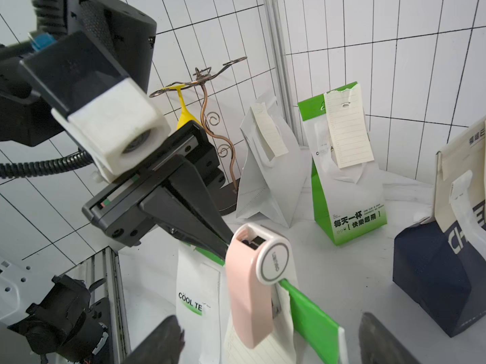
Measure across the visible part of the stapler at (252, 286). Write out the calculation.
Real span ≈ 7.0 cm
Edge pixels: (239, 338), (267, 228)
Apparent span = √((267 - 239)² + (338 - 228)²) = 114 px
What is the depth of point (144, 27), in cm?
16.9
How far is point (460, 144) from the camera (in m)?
0.210
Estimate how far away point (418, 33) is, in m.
0.450
